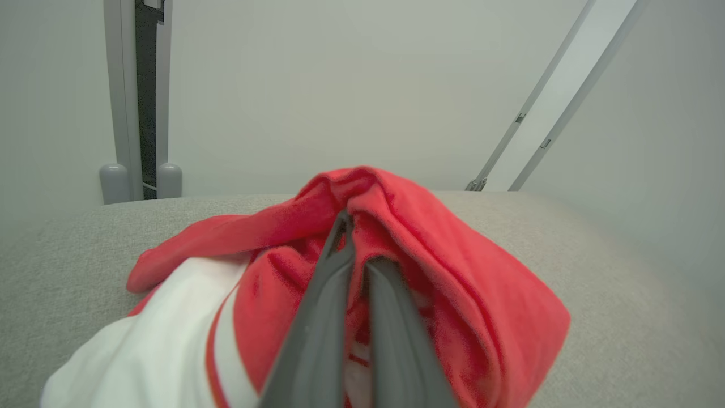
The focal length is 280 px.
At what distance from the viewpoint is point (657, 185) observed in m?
0.635

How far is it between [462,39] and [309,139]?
0.436 meters

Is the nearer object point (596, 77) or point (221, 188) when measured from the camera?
point (221, 188)

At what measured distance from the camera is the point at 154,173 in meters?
0.478

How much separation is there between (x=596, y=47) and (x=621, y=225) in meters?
0.516

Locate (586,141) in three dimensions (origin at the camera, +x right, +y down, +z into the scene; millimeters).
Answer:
(656, -178, 782)

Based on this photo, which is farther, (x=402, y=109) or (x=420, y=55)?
(x=402, y=109)

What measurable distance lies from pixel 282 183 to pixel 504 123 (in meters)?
0.814

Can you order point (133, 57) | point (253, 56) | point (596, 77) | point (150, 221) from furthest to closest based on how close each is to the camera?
point (596, 77), point (253, 56), point (133, 57), point (150, 221)

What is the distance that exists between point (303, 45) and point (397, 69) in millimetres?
223

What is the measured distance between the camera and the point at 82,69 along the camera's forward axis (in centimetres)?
34.7

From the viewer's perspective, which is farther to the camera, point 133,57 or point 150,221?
point 133,57

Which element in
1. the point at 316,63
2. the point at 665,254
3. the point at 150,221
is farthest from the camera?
the point at 665,254

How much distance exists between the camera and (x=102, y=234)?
8.85 inches

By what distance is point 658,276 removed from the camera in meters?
0.488

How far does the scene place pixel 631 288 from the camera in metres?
0.402

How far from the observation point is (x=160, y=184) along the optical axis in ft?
1.604

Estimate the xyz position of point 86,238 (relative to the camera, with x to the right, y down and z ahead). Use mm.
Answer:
(-223, 29, 218)

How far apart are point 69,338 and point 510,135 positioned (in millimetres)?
1197

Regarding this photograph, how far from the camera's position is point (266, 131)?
541 millimetres

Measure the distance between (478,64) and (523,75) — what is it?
0.243 m

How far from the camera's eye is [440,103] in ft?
2.454

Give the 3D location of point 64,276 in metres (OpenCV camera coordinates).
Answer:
(-0.207, 0.052, 0.184)
